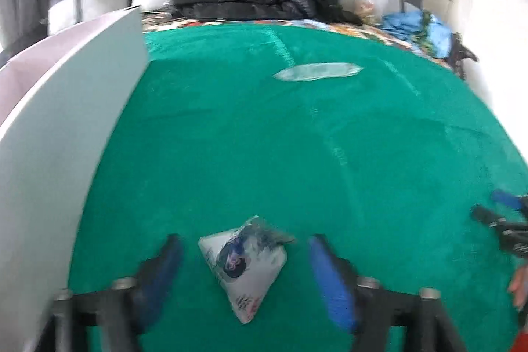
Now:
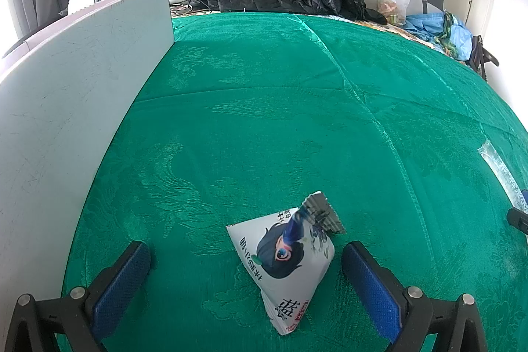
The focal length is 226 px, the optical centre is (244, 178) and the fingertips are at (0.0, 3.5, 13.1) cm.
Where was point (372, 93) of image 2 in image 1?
[332, 107]
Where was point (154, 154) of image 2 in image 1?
[135, 178]
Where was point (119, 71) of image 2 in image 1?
[100, 103]
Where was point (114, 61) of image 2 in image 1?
[95, 95]
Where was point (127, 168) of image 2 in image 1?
[112, 192]
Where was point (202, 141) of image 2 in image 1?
[174, 165]
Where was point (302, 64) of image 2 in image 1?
[267, 82]
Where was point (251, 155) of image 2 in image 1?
[216, 175]
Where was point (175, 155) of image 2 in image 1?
[152, 178]
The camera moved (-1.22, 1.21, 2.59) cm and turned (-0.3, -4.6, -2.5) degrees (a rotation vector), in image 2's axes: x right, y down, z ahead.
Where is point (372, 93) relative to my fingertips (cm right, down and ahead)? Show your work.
Match in image 1: (332, 107)
Lens distortion: too large to triangulate
Depth ≈ 19.6 cm
Right of the camera ≈ 13.4 cm
Down from the camera ≈ -8.9 cm
From the fingertips = (right, down, depth) - fingertips = (13.4, -8.9, 19.6) - (0.0, 3.5, 13.1) = (13.4, -12.4, 6.5) cm
Between the fingers? no
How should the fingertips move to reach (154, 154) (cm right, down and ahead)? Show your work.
Match in image 1: (135, 178)
Lens distortion: small
With the camera's turn undone = (135, 178) rotated by (0.3, 4.6, 2.5) degrees = (157, 173)
Shift in y = 173 - 154 = 19 px
Pixels from centre = 173 - 178 = -5 px
Depth = (focal length × move down - pixels from centre × move ahead) / shift = (226 × 1.21 - (-5) × 2.59) / 19 = (273.46 - (-12.95)) / 19 = 286.41 / 19 = 15.1 cm
Right of the camera ≈ -6.4 cm
Down from the camera ≈ -1.7 cm
From the fingertips = (right, down, depth) - fingertips = (-6.4, -1.7, 15.1) - (0.0, 3.5, 13.1) = (-6.4, -5.2, 2.0) cm
Between the fingers? no
